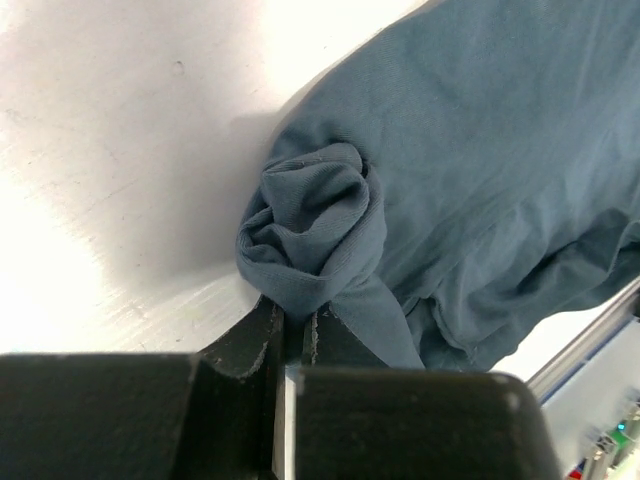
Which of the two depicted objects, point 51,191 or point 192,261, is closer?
point 51,191

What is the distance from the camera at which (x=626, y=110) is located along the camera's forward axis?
20.2cm

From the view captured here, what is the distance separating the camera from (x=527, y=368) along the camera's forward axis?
1.241 feet

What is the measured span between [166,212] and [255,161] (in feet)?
0.115

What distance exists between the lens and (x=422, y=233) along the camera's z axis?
0.599ft

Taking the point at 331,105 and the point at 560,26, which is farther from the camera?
the point at 560,26

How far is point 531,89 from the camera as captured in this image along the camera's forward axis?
16.6cm

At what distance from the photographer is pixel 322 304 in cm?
11.6

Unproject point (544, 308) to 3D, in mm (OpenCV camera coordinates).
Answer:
(148, 43, 254)

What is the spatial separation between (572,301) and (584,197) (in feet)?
0.275

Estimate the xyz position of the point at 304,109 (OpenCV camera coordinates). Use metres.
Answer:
(-0.005, -0.045, 0.132)

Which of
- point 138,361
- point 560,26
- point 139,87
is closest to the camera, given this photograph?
point 138,361

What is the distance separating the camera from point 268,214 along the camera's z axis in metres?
0.136

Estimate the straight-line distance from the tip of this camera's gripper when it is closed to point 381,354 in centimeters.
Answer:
5.3

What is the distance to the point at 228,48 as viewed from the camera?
11.7cm

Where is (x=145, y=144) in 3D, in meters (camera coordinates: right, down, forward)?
(-0.053, -0.030, 0.119)

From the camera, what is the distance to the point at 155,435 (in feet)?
0.097

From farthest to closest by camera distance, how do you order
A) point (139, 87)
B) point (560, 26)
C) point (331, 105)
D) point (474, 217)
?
point (474, 217) > point (560, 26) > point (331, 105) > point (139, 87)

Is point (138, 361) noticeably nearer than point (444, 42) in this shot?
Yes

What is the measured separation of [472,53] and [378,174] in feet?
0.188

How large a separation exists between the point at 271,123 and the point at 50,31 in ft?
0.212

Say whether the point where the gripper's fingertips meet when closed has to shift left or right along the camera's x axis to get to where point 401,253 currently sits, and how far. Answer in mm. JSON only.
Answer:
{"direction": "right", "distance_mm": 45}

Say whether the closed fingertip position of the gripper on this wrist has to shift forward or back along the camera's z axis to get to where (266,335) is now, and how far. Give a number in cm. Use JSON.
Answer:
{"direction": "back", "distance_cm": 5.9}

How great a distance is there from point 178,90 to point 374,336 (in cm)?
12.2

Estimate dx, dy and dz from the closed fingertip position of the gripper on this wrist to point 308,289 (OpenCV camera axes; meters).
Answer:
(0.003, -0.003, -0.024)

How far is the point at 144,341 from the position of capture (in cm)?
15.2

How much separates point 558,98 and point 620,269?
6.23 inches
